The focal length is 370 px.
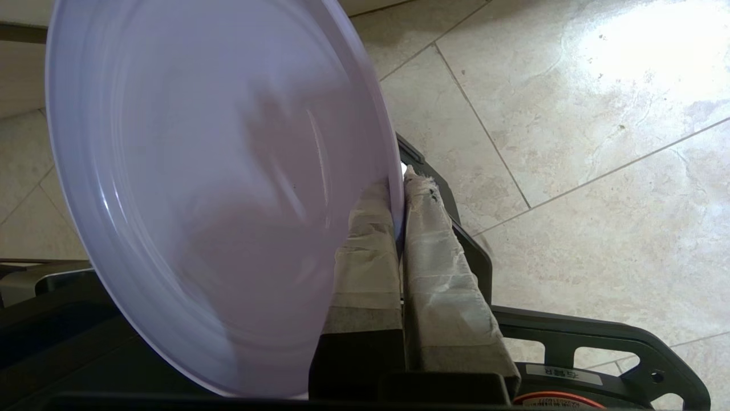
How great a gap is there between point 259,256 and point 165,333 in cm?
6.3

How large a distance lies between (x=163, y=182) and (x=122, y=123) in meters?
0.033

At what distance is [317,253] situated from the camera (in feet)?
0.566

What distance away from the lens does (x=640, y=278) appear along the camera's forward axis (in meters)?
0.614

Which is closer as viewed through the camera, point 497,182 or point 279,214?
point 279,214

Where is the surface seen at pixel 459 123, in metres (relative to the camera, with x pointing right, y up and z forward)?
(0.160, 0.144, 0.633)

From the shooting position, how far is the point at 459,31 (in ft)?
1.934

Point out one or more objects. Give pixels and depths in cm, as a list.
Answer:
- tiled floor [570, 113]: 57.6 cm
- lilac plate [217, 188]: 18.4 cm

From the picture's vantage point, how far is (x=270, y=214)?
17.9 cm

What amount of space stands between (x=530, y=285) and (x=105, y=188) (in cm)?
67.7

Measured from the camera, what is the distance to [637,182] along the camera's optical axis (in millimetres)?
575

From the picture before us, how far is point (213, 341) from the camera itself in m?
0.190

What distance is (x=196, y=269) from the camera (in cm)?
19.4

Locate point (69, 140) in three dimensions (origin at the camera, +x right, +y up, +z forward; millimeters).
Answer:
(-139, 31, 170)

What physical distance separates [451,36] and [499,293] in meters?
0.470

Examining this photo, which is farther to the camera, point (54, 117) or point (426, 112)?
point (426, 112)

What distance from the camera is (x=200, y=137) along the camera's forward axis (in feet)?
0.582
